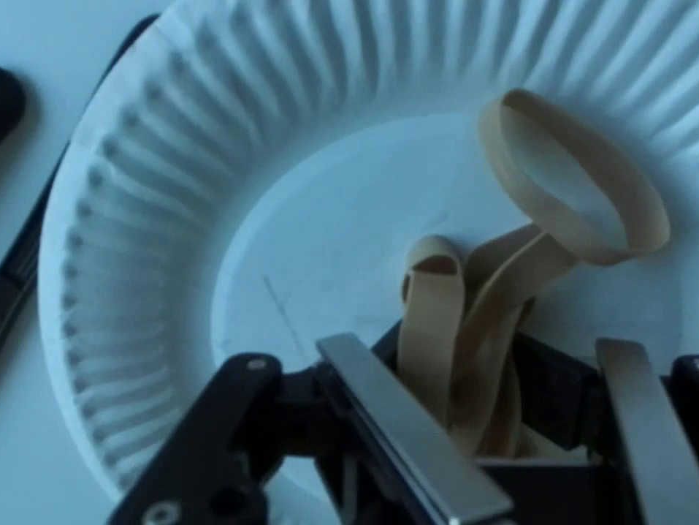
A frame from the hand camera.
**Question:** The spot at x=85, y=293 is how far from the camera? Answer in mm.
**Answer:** That's 153 mm.

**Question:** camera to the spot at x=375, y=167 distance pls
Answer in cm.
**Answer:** About 14.3 cm from the camera.

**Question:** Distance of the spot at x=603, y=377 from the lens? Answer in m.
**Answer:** I'd estimate 0.113 m.

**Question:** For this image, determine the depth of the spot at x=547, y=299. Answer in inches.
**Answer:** It's 6.1 in away.

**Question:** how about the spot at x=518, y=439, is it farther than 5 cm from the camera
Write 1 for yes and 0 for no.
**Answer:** 1

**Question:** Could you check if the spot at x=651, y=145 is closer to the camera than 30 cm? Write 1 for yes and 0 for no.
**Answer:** 1

